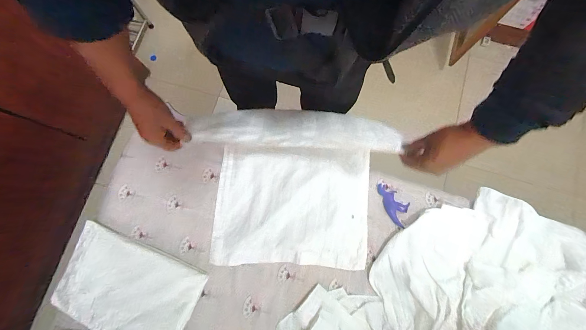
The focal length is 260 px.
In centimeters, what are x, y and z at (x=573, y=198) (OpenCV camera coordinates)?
(120.6, 14.5, 113.1)

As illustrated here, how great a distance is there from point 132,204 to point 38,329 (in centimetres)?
108.2

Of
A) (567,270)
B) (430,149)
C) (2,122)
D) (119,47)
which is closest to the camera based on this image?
(119,47)

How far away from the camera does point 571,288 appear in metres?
0.68

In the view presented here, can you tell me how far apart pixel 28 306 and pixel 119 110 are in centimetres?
91.8

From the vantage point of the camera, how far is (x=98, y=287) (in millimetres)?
726

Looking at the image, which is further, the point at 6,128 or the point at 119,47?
the point at 6,128

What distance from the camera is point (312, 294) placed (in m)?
0.74

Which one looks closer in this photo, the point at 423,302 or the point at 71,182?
the point at 423,302

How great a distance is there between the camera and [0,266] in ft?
3.14

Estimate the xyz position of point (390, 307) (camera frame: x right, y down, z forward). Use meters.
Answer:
(0.269, 0.393, 0.727)

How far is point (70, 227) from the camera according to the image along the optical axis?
122.6 cm

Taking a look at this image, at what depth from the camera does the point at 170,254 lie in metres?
0.77

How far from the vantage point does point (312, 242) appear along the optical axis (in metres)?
0.76

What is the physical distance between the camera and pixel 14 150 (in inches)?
36.33

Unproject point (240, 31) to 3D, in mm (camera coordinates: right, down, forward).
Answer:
(-59, -150, 295)

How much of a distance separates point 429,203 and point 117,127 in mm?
1401

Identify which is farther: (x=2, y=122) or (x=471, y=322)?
(x=2, y=122)

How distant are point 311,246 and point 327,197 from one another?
0.15 meters

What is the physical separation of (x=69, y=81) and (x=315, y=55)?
1.10 meters

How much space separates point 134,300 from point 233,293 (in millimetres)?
265

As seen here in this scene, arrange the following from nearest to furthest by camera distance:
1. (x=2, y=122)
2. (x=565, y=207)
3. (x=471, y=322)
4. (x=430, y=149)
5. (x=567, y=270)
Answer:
(x=430, y=149)
(x=471, y=322)
(x=567, y=270)
(x=2, y=122)
(x=565, y=207)

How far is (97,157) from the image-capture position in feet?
4.08
